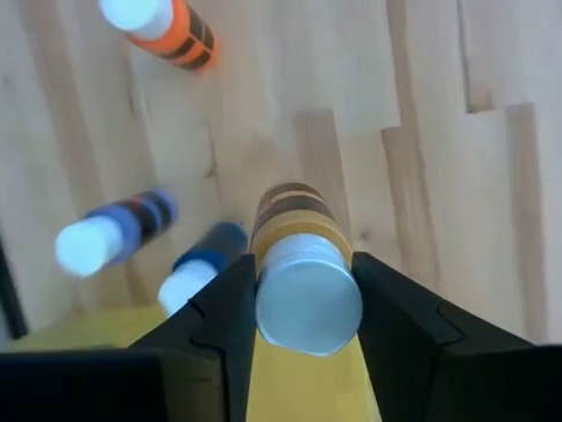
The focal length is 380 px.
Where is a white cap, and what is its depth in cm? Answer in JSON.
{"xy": [91, 239], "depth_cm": 19.1}
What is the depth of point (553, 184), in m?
0.257
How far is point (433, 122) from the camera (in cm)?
25.7
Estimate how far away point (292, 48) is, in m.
0.257
